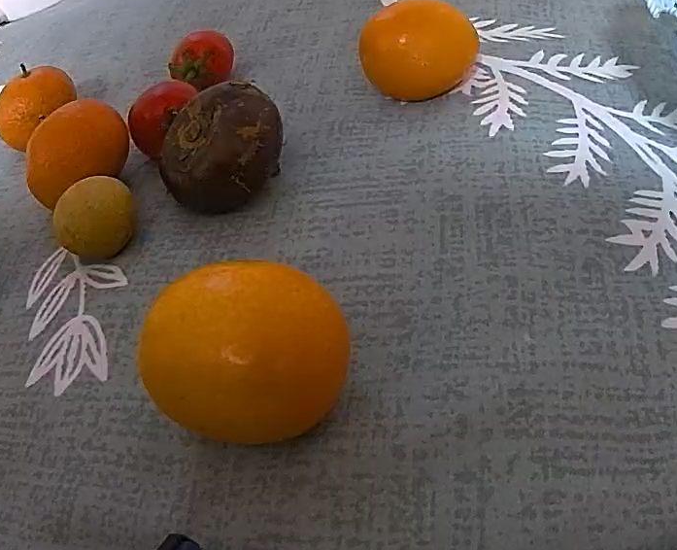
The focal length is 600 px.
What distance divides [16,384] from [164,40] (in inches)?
7.93

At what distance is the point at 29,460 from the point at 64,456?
12 mm

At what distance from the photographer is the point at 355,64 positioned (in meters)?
0.230

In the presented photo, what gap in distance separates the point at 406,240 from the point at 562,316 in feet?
0.152

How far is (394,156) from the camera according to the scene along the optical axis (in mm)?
184

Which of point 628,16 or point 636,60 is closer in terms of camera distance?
point 636,60

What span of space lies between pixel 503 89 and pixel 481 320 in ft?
0.345

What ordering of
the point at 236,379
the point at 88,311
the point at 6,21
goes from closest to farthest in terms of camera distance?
1. the point at 236,379
2. the point at 88,311
3. the point at 6,21

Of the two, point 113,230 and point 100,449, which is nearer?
point 100,449

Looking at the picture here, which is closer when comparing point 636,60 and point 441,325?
point 441,325

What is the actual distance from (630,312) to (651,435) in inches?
1.32

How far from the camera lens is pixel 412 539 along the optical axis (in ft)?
0.341

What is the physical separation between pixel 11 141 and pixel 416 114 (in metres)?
0.175

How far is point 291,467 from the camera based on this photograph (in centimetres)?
11.9

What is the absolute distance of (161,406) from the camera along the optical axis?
118mm

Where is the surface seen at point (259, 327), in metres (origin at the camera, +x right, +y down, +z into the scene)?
(-0.015, 0.009, 0.109)

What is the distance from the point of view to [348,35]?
24.9 centimetres

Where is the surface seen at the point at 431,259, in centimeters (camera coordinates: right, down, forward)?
(2.4, -0.4, 15.1)

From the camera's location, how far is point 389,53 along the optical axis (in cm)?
19.3

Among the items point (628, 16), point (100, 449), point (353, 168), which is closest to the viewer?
point (100, 449)

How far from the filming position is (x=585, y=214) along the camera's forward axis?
15.4cm

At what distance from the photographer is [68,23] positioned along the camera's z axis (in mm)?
355

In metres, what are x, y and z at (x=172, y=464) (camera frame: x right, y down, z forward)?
(-0.038, 0.040, 0.125)
